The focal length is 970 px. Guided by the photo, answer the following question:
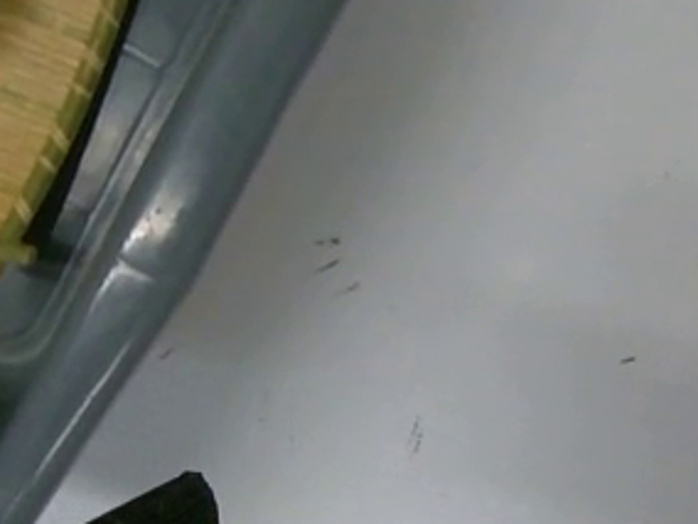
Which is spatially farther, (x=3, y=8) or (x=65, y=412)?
(x=3, y=8)

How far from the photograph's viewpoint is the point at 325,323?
45.2 cm

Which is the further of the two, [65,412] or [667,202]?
[667,202]

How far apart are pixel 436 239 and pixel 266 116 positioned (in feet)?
0.544

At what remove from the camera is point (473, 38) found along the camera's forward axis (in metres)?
0.449

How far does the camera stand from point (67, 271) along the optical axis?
0.438 meters

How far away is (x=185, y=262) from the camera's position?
0.303 m

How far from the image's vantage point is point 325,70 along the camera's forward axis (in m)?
0.449

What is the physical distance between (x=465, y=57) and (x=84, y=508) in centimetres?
26.8

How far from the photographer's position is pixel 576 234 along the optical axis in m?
0.452

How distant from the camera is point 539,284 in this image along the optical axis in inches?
17.82

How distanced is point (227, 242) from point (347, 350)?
0.237 feet

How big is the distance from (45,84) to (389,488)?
0.747ft

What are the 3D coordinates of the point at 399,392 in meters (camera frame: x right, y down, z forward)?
(0.024, 0.061, 0.454)

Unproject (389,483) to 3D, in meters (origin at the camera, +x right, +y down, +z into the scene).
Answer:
(0.019, 0.105, 0.456)

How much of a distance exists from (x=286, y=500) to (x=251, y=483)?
1.8 centimetres

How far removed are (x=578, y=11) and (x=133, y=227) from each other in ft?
0.809

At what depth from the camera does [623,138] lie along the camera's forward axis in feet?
1.480

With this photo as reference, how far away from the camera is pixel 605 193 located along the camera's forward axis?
1.482 feet

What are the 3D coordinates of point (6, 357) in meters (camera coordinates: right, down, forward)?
(-0.145, 0.042, 0.440)

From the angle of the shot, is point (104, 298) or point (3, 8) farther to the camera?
point (3, 8)
